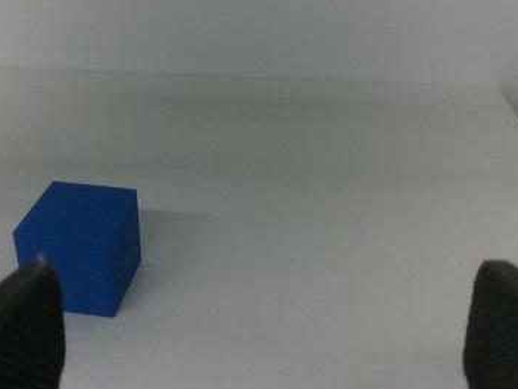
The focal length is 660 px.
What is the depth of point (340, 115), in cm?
58.2
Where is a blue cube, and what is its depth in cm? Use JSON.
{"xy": [78, 227], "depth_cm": 34.6}
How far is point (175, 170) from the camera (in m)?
0.495
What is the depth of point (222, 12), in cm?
61.6
